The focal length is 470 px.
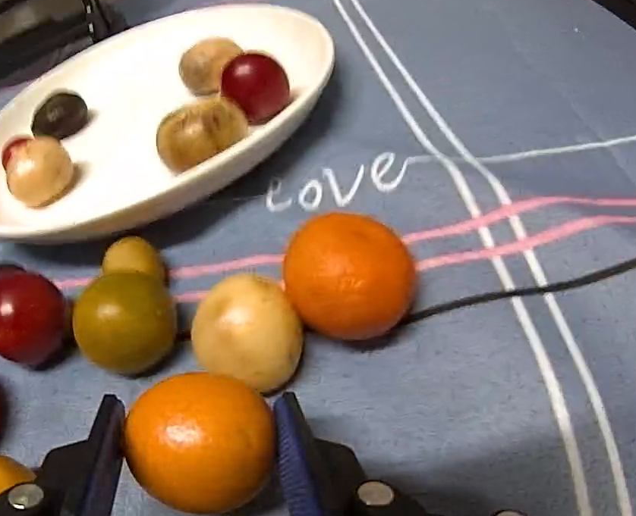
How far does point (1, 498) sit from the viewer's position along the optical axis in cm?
6.0

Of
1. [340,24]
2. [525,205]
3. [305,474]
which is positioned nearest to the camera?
[305,474]

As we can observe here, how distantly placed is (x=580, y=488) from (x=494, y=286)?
76mm

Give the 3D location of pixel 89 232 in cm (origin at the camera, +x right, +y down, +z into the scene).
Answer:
(-9.9, -1.2, 18.6)

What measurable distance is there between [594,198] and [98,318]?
0.654 ft

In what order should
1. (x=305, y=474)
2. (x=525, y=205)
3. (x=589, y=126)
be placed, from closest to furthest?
(x=305, y=474) < (x=525, y=205) < (x=589, y=126)

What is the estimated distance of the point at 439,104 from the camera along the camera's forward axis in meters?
0.23

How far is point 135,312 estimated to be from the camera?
148 mm

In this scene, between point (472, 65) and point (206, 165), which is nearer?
point (206, 165)

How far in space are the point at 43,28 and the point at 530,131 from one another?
0.45 m

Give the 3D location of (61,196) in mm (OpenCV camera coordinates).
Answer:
(-147, -38, 241)

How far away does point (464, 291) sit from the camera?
162mm

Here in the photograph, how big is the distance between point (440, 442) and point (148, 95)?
0.954 ft

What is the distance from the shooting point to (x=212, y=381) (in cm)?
10.7

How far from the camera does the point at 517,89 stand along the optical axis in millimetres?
230

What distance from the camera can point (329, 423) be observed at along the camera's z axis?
0.14m

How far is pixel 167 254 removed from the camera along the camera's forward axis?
0.20 metres

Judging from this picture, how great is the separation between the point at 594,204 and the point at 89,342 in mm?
201

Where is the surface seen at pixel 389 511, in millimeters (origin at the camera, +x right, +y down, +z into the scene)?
(15, 43, 73)

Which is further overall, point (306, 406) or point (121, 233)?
point (121, 233)

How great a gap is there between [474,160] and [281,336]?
0.12 m

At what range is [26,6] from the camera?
856mm

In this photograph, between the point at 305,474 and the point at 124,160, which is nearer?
the point at 305,474
